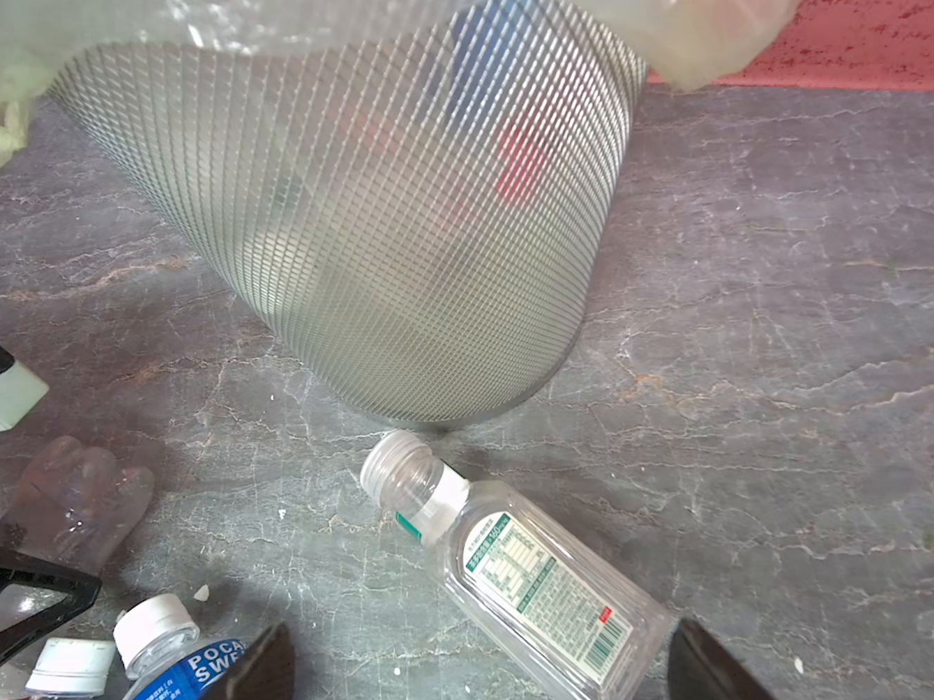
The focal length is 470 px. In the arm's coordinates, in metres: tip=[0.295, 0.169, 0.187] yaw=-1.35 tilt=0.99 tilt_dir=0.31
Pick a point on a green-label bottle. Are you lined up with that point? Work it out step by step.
Green-label bottle: at (537, 599)
Going straight down, the gripper lands at: (511, 658)
Offset right in the image ~ 0.013 m
Offset up in the image ~ 0.021 m
Image right, in the arm's axes = (cos(yaw), sin(yaw)) = (cos(-1.35), sin(-1.35)) = (0.219, -0.976)
Image up, in the arm's axes = (-sin(yaw), cos(yaw)) = (0.976, 0.219)
Move = offset right * image right + offset up * image up = 0.013 * (0.219, -0.976) + 0.021 * (0.976, 0.219) = (0.023, -0.008) m
Target = tip + move = (0.295, 0.169) + (0.023, -0.008) = (0.318, 0.161) m
Length of the move = sqrt(0.023**2 + (-0.008)**2) = 0.024 m
Lined up (within 0.02 m)? 0.024 >= 0.02, so no
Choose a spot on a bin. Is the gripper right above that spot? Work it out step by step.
Bin: at (393, 229)
Going straight down, the gripper lands at: (511, 658)
Offset right in the image ~ -0.024 m
Offset up in the image ~ 0.112 m
Image right, in the arm's axes = (cos(yaw), sin(yaw)) = (cos(-1.35), sin(-1.35)) = (0.219, -0.976)
Image up, in the arm's axes = (-sin(yaw), cos(yaw)) = (0.976, 0.219)
Move = offset right * image right + offset up * image up = -0.024 * (0.219, -0.976) + 0.112 * (0.976, 0.219) = (0.104, 0.048) m
Target = tip + move = (0.295, 0.169) + (0.104, 0.048) = (0.399, 0.217) m
Length of the move = sqrt(0.104**2 + 0.048**2) = 0.115 m
Lined up (within 0.02 m)? 0.115 >= 0.02, so no
